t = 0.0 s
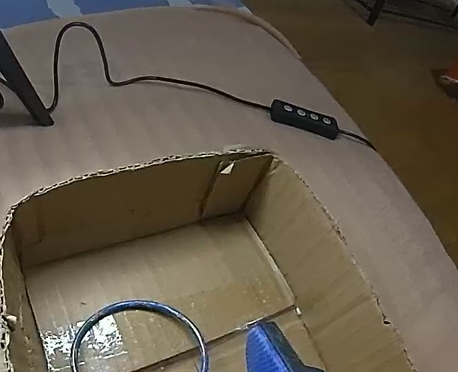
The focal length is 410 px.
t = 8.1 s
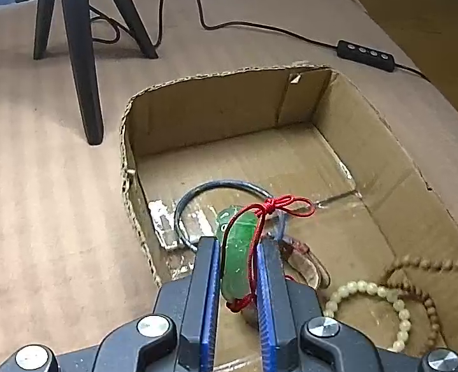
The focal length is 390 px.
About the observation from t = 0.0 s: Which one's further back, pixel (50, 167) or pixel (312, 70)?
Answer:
Pixel (312, 70).
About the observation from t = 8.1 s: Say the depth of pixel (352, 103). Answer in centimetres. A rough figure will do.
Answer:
28 cm.
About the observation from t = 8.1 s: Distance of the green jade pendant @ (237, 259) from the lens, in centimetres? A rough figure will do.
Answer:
12 cm.
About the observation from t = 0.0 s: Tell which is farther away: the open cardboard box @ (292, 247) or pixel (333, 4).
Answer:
Pixel (333, 4).
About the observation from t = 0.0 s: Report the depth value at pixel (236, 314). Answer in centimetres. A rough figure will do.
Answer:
24 cm.
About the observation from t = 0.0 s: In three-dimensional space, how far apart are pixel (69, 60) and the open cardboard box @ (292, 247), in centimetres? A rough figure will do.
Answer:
26 cm.
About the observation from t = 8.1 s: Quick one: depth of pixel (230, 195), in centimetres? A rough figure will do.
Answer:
28 cm.
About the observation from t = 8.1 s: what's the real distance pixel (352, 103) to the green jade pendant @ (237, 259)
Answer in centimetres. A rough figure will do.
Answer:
20 cm.
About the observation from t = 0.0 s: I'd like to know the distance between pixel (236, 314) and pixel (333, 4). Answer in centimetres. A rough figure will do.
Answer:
169 cm.
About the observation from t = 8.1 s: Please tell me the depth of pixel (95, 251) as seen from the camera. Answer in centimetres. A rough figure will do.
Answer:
25 cm.
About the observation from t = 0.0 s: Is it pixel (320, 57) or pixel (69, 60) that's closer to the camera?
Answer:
Pixel (69, 60).
